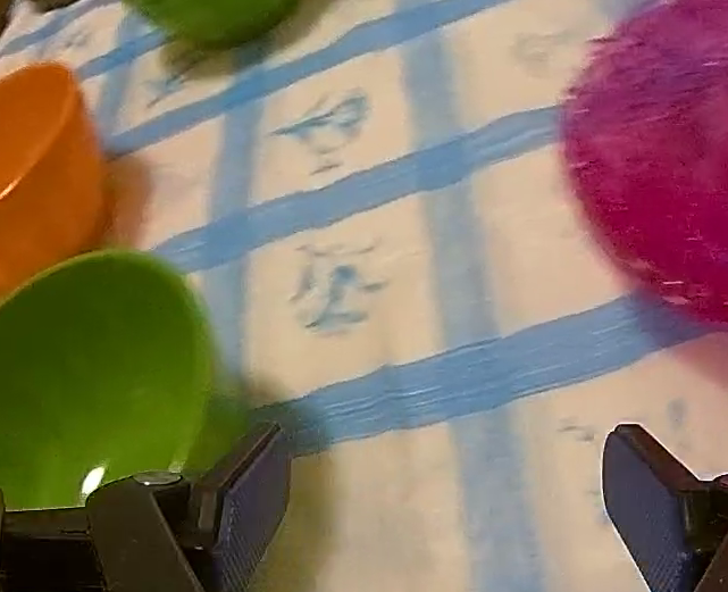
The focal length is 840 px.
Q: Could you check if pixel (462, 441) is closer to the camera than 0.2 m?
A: nope
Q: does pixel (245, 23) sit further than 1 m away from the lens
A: nope
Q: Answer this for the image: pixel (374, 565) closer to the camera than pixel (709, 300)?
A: nope
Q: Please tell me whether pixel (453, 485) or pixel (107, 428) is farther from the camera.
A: pixel (107, 428)
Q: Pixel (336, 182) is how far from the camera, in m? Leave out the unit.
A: 0.411
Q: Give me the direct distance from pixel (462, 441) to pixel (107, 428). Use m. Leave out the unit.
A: 0.155
